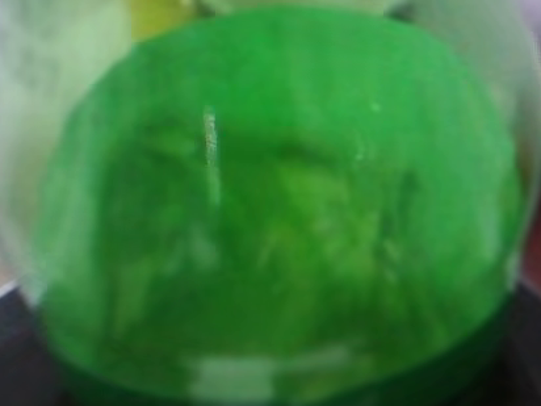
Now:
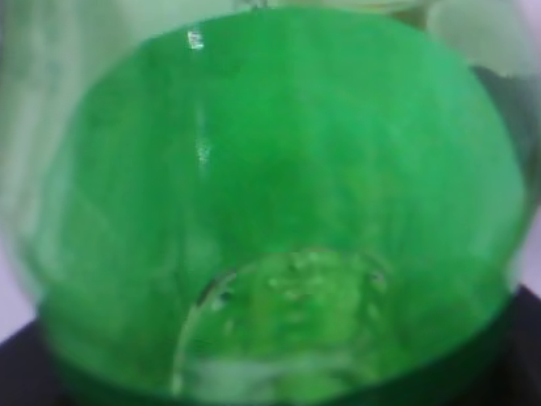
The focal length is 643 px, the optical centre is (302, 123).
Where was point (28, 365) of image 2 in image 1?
on the gripper
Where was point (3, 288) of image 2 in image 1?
out of view
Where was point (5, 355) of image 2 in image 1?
on the gripper
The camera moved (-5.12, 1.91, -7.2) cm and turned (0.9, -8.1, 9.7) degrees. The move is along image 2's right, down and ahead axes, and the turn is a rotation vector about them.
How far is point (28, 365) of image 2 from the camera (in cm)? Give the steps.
Match in image 1: it moves with the camera, so can't triangulate
Depth ≈ 7.2 cm
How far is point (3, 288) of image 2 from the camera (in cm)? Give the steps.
Match in image 1: out of view, so can't triangulate
Depth ≈ 30.9 cm
